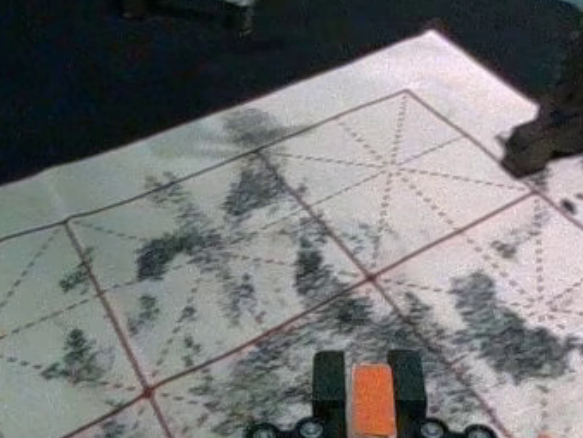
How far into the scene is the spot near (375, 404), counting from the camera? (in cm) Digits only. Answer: 15
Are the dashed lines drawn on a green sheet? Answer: No, the sheet is white.
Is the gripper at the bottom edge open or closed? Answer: The gripper looks closed or nearly closed, with its dark fingers on either side of an orange piece.
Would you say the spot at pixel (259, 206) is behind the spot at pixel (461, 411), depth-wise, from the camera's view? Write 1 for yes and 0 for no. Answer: 1
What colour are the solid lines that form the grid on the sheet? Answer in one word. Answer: Red
